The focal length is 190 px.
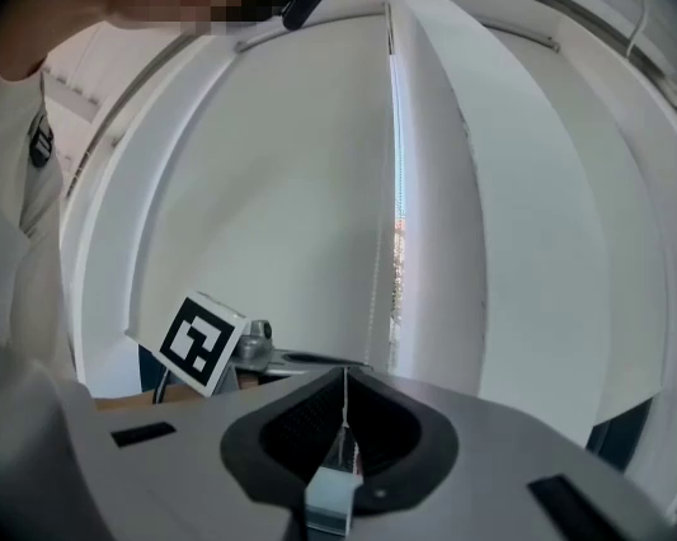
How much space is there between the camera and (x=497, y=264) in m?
0.082

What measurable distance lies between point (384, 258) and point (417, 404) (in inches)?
9.32

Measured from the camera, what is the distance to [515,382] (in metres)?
0.067

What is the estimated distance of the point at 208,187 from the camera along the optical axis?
1.324 feet

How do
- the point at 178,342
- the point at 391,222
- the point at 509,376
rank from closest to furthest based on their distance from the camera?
the point at 509,376 < the point at 178,342 < the point at 391,222

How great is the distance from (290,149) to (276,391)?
17.00 inches

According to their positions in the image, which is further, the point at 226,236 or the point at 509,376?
the point at 226,236

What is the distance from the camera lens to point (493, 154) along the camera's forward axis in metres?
0.090

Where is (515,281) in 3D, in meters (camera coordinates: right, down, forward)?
(0.091, 0.006, 0.077)

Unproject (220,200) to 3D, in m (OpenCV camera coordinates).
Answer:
(-0.266, -0.158, 0.384)

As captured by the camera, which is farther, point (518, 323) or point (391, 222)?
point (391, 222)

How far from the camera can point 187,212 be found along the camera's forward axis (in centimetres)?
40.8

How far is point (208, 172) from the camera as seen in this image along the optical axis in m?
0.416

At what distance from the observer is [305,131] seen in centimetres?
36.7

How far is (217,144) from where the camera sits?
0.434 metres

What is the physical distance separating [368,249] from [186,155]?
64.9 cm

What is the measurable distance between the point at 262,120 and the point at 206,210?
273 mm

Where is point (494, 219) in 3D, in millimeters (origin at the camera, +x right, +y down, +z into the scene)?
(86, -29, 85)

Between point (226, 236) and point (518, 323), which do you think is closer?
point (518, 323)

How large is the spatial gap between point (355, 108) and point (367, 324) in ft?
1.464

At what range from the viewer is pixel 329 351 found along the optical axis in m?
0.278

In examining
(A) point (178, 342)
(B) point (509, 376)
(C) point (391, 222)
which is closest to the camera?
(B) point (509, 376)

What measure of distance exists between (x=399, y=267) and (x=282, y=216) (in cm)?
22.2
